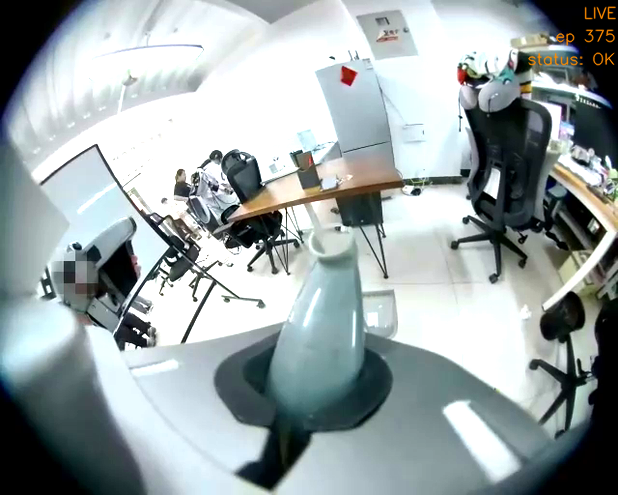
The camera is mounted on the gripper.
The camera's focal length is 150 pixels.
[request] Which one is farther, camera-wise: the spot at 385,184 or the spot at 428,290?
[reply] The spot at 428,290
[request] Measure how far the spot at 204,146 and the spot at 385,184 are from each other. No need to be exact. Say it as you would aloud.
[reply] Three hundred twenty-eight centimetres
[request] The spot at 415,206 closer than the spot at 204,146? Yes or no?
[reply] Yes
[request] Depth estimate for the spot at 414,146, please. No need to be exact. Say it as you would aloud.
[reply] One hundred thirty-two centimetres
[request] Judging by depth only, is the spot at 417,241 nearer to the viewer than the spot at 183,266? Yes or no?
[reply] Yes
